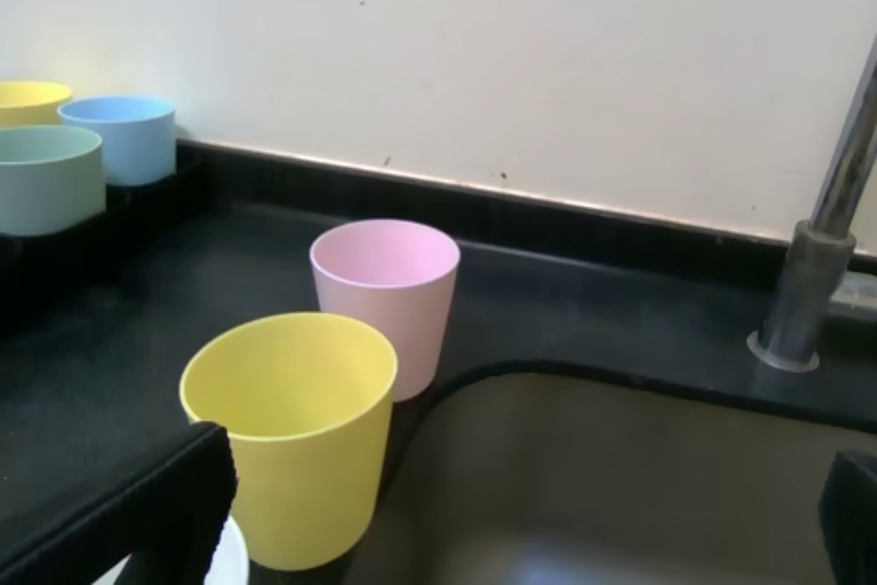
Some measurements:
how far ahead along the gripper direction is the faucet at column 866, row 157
10.8 inches
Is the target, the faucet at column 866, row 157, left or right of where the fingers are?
Right
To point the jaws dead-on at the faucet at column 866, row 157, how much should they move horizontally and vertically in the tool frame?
7.6 inches to the right / 1.6 inches down
